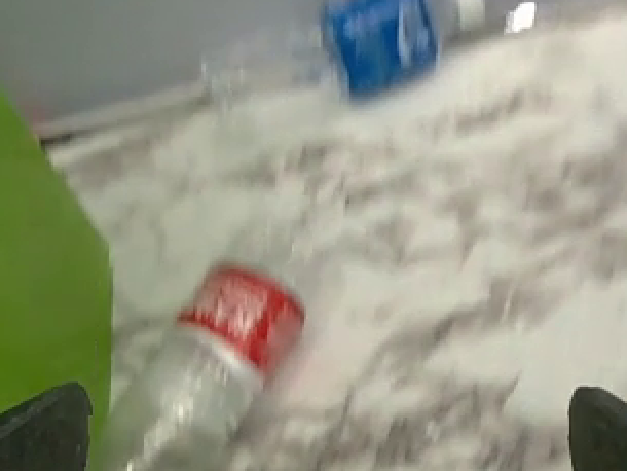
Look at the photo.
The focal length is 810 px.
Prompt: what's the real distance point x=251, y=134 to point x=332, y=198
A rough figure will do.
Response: Around 10cm.

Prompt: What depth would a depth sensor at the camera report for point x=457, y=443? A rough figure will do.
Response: Around 44cm.

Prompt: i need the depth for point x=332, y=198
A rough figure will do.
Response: Around 57cm.

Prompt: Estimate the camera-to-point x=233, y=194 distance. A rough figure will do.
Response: Around 60cm.

